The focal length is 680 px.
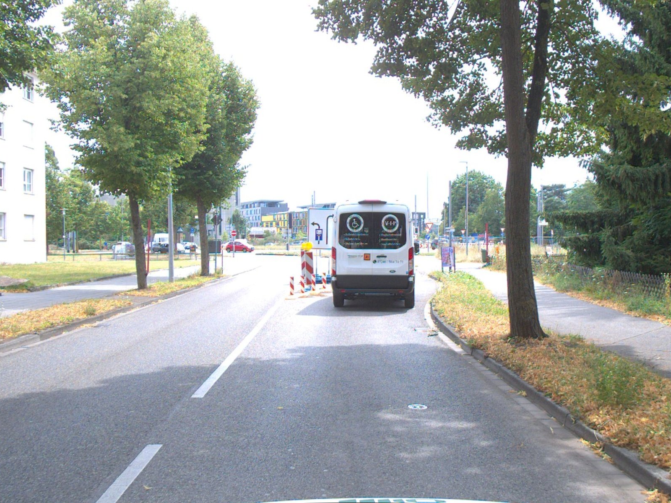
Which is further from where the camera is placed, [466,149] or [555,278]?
[555,278]

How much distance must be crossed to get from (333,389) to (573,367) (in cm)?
263

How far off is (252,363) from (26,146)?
38.0 meters

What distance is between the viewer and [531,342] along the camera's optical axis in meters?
9.01

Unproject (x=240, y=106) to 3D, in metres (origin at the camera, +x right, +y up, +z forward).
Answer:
(-4.22, 6.14, 30.24)

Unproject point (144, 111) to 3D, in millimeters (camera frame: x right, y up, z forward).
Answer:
(-5766, 4032, 20568)

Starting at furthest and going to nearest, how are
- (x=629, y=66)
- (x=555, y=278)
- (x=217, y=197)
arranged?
1. (x=217, y=197)
2. (x=555, y=278)
3. (x=629, y=66)

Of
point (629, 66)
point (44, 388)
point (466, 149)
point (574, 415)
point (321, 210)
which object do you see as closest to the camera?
point (574, 415)

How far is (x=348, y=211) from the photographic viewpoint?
1542 cm

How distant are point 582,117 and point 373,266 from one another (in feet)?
19.2

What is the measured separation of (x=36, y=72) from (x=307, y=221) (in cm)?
1707

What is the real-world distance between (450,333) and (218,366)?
4924mm

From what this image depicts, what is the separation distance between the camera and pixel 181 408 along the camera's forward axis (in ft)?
20.5

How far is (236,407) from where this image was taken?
637 cm

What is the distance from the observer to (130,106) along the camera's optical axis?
21194 millimetres

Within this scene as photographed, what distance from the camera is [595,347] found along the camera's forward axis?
8.51m

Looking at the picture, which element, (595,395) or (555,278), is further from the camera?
(555,278)

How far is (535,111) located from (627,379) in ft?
16.1

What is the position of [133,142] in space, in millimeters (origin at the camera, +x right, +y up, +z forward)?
(-5512, 2834, 18652)

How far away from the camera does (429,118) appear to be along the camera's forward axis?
11.7m

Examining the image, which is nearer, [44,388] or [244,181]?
[44,388]

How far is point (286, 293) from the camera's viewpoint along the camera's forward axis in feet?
69.6

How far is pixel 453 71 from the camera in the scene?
9.61 meters
